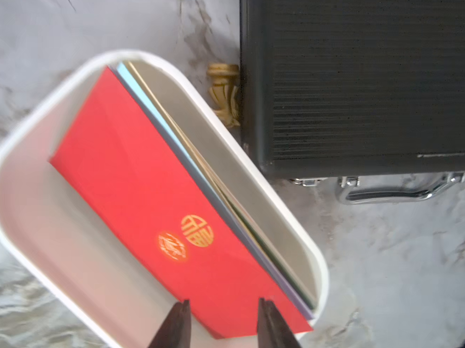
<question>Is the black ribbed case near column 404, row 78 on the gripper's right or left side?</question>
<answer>Right.</answer>
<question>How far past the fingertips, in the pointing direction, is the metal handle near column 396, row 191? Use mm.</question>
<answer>157 millimeters.</answer>
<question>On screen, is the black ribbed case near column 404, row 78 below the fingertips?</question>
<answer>No.</answer>
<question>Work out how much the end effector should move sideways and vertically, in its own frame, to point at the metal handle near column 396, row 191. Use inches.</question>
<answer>Right: 7.1 inches, down: 1.4 inches.</answer>
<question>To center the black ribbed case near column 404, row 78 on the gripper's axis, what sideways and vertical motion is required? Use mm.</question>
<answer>Right: 128 millimeters, up: 72 millimeters.</answer>
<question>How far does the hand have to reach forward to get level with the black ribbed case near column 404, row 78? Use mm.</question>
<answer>121 millimeters.</answer>
